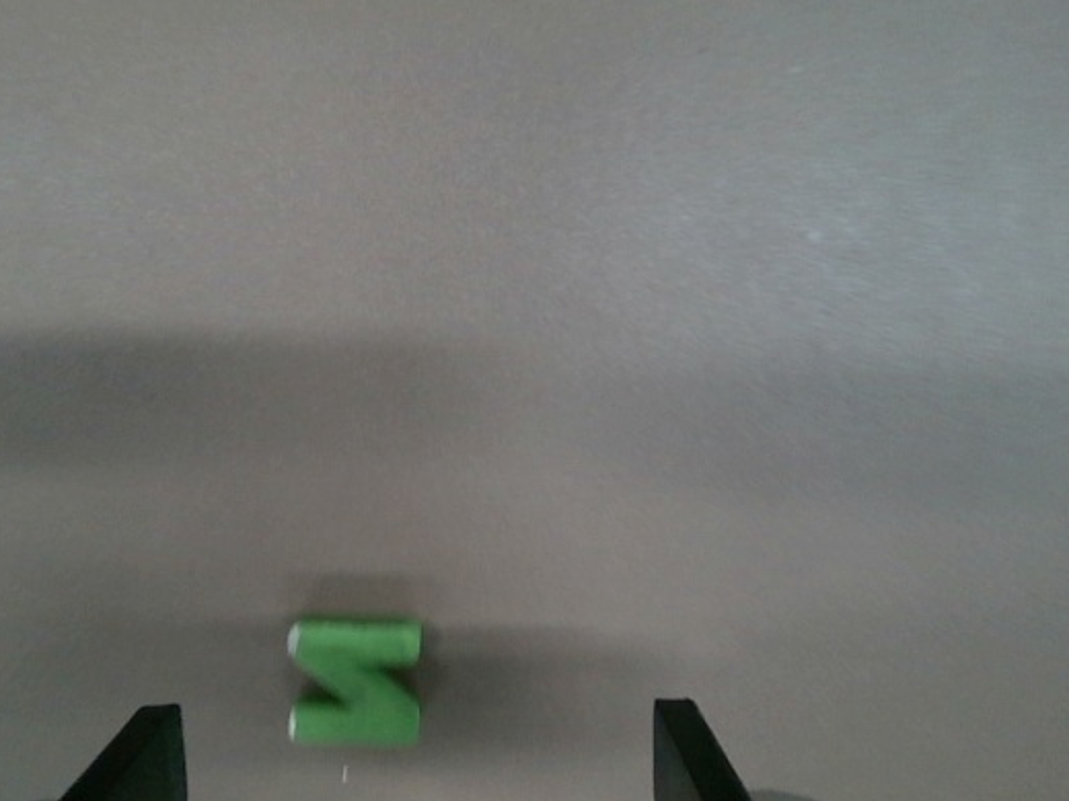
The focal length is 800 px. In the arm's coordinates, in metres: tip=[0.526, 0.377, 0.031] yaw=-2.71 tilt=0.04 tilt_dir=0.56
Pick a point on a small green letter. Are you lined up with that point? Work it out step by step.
Small green letter: at (354, 682)
Spot straight below the gripper: (430, 655)
Error right in the image ≈ -0.017 m
Error up in the image ≈ -0.003 m
Image right, in the arm's axes = (cos(yaw), sin(yaw)) = (cos(-2.71), sin(-2.71)) = (-0.908, -0.418)
Image up, in the arm's axes = (-sin(yaw), cos(yaw)) = (0.418, -0.908)
Move = error right · image right + error up · image up = -0.017 · (-0.908, -0.418) + (-0.003) · (0.418, -0.908) = (0.014, 0.010) m
Target = tip + move = (0.526, 0.377) + (0.014, 0.010) = (0.540, 0.387) m
Distance to move = √(0.014² + 0.010²) = 0.017 m
Lined up (within 0.02 m)? 0.017 < 0.02, so yes
